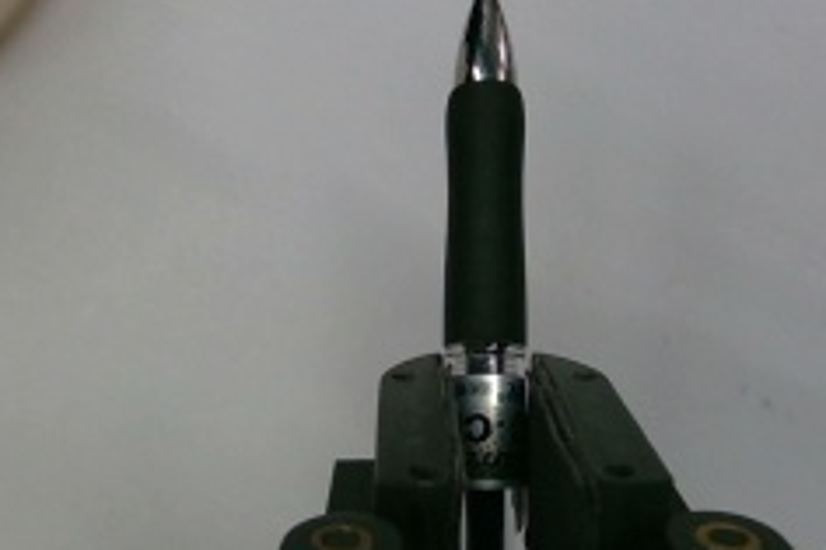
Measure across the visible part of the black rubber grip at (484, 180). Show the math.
Real size ~ 3.5 cm
Edges: (484, 82), (484, 345)
Apparent size = 345 - 82 = 263 px
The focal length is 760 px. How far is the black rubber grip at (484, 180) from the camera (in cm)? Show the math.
Distance = focal length * real size / apparent size = 760 * 3.5 / 263 = 10.1 cm
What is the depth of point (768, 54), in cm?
18.0
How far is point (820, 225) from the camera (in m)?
0.163
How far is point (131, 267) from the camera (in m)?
0.174
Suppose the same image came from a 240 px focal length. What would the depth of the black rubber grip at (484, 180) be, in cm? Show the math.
Distance = focal length * real size / apparent size = 240 * 3.5 / 263 = 3.2 cm
